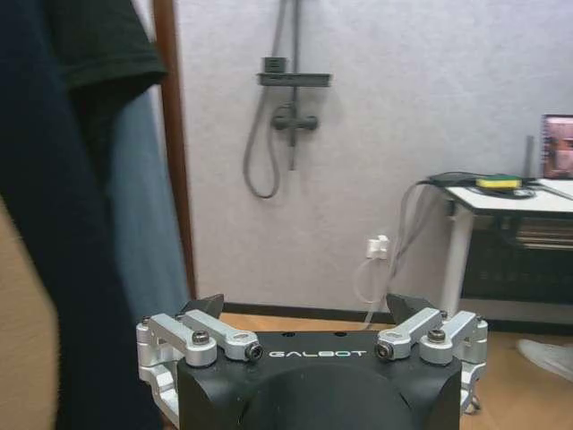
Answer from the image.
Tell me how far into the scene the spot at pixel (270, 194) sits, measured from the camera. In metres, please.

1.407 m

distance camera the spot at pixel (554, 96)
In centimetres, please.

121.9 cm

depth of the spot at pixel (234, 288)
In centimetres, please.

157.7 cm

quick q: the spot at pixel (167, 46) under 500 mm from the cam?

No

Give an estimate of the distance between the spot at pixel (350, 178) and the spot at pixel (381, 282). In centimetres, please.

51.6 cm

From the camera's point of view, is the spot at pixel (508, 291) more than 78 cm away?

Yes

